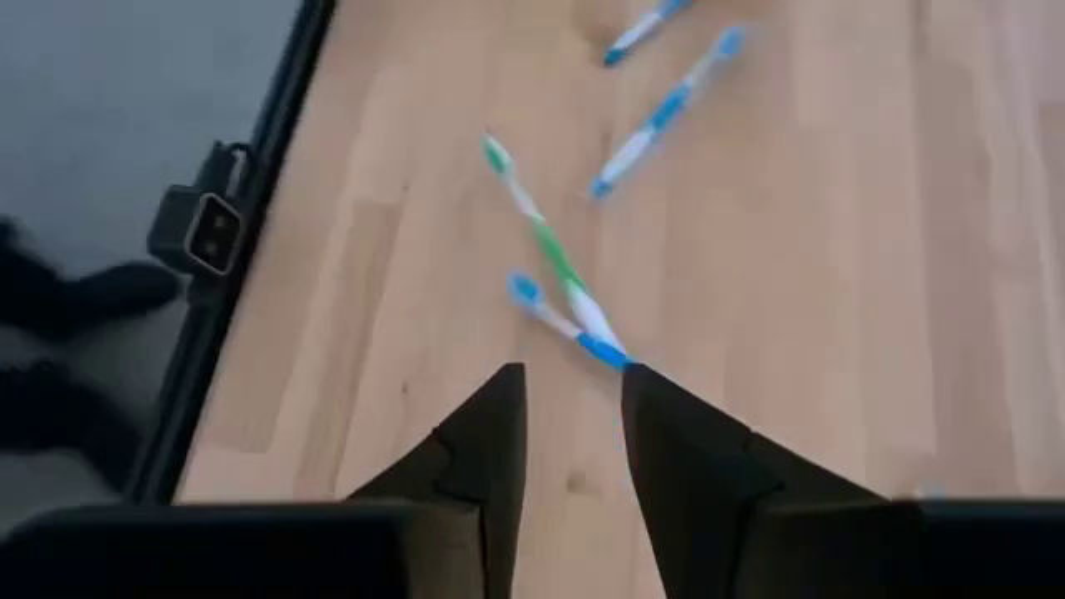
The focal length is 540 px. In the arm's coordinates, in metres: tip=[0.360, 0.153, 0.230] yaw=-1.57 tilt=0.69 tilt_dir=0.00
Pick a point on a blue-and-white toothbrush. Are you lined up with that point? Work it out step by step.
Blue-and-white toothbrush: at (726, 47)
Where the gripper would land, going straight down: (547, 449)
Offset right in the picture ≈ 0.147 m
Offset up in the picture ≈ 0.314 m
Picture right, in the arm's axes = (cos(yaw), sin(yaw)) = (cos(-1.57), sin(-1.57)) = (0.001, -1.000)
Picture up, in the arm's axes = (-sin(yaw), cos(yaw)) = (1.000, 0.001)
Move = offset right × picture right + offset up × picture up = 0.147 × (0.001, -1.000) + 0.314 × (1.000, 0.001) = (0.314, -0.147) m
Target = tip + move = (0.360, 0.153) + (0.314, -0.147) = (0.674, 0.006) m
Length of the move = √(0.314² + (-0.147)²) = 0.347 m
Lined up (within 0.02 m)? 0.347 ≥ 0.02, so no
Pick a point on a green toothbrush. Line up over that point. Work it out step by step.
Green toothbrush: at (586, 308)
Where the gripper would land, going straight down: (547, 449)
Offset right in the picture ≈ 0.027 m
Offset up in the picture ≈ 0.091 m
Picture right, in the arm's axes = (cos(yaw), sin(yaw)) = (cos(-1.57), sin(-1.57)) = (0.001, -1.000)
Picture up, in the arm's axes = (-sin(yaw), cos(yaw)) = (1.000, 0.001)
Move = offset right × picture right + offset up × picture up = 0.027 × (0.001, -1.000) + 0.091 × (1.000, 0.001) = (0.091, -0.027) m
Target = tip + move = (0.360, 0.153) + (0.091, -0.027) = (0.451, 0.126) m
Length of the move = √(0.091² + (-0.027)²) = 0.095 m
Lined up before moving (within 0.02 m)? 0.095 ≥ 0.02, so no
